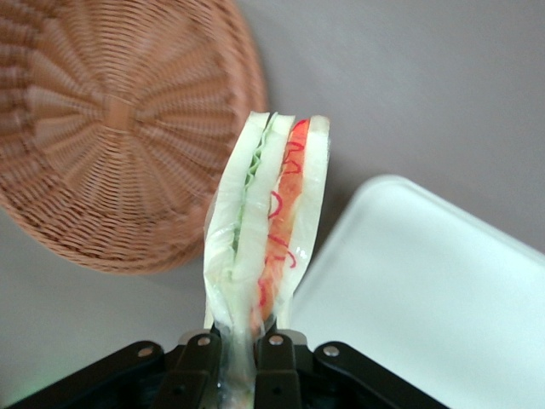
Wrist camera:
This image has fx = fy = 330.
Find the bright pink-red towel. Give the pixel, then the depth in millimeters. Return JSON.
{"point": null, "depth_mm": null}
